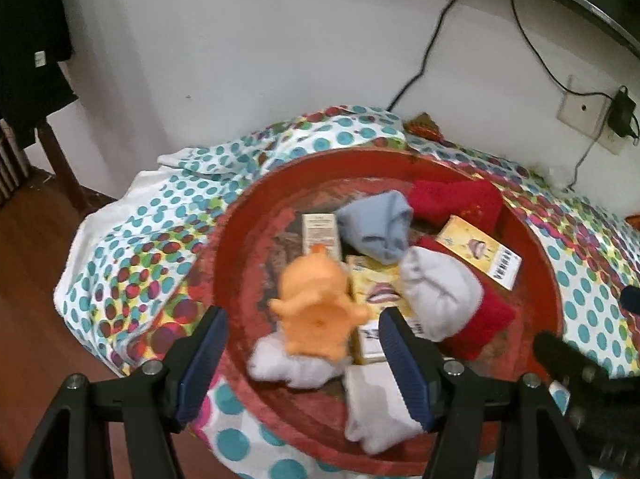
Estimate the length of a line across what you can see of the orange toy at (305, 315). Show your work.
True size ≈ 4.2 cm
Opposite edges: (283, 329), (347, 290)
Size in pixels = √((347 − 283)² + (329 − 290)²) = 75 px
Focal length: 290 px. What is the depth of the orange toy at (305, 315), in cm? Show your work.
Distance from the camera = focal length × true size ÷ size in pixels = 290 × 4.2 ÷ 75 = 16.2 cm
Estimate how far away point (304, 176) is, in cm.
31.8
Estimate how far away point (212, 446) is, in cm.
15.2
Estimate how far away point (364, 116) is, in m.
0.409
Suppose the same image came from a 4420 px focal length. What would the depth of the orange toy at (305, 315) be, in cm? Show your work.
Distance from the camera = focal length × true size ÷ size in pixels = 4420 × 4.2 ÷ 75 = 247.5 cm
